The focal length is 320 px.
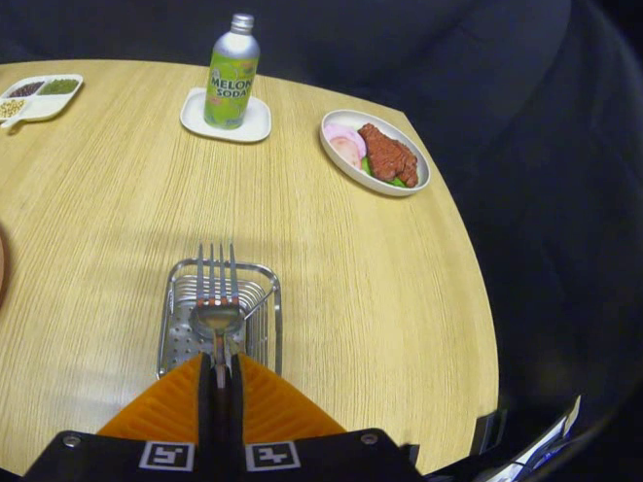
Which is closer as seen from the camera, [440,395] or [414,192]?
[440,395]

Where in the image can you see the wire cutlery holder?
[176,334]

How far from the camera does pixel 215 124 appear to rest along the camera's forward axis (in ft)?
1.378

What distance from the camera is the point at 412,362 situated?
1.099 ft

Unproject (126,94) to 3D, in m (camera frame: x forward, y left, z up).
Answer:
(0.413, 0.311, 0.293)

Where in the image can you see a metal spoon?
[215,321]

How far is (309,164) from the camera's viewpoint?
454mm

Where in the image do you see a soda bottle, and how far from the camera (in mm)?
[232,73], 341 mm

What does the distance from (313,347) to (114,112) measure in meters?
0.475

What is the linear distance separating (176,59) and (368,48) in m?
0.445

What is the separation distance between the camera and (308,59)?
2.040 feet

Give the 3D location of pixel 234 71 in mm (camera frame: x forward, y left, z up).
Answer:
(340, 93, 247)

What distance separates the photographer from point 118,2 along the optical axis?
386 millimetres

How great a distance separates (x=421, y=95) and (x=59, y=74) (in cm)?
84.7

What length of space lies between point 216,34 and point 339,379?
73.9cm

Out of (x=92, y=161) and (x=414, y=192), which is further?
(x=414, y=192)

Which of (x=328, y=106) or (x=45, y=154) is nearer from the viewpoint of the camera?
(x=45, y=154)

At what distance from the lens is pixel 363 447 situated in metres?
0.070

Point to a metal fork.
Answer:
(215, 269)

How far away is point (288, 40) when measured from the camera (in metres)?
0.566

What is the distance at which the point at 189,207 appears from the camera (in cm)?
33.7
